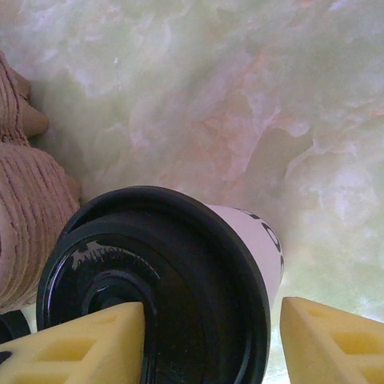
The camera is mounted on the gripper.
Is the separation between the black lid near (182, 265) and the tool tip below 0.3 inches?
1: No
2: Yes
1
